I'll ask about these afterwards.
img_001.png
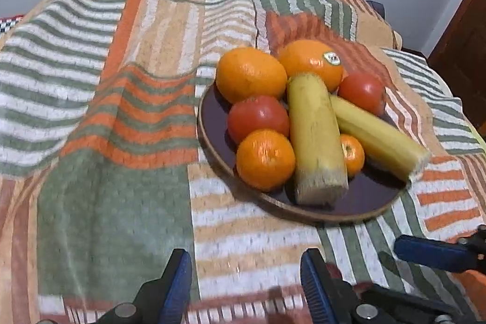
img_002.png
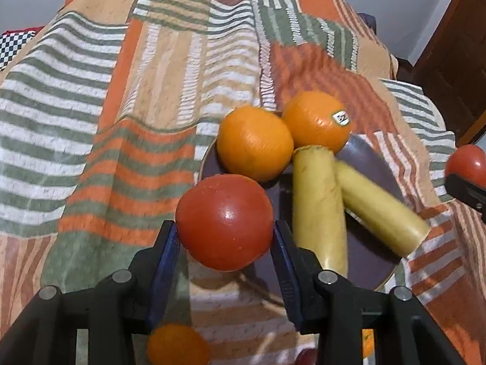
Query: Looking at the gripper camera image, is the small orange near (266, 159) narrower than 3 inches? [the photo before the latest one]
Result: yep
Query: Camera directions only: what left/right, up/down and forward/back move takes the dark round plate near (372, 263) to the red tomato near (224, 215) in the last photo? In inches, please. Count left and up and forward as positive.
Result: +4.7, +2.4, -3.0
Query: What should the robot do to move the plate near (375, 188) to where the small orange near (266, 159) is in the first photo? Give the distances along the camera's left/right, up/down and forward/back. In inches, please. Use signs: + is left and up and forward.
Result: +3.6, +0.7, -1.8
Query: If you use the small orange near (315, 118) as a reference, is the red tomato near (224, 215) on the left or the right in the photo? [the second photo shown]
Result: left
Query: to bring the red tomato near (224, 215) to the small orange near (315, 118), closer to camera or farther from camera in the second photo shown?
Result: farther
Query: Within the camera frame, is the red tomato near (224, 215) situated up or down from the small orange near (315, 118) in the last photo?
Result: down
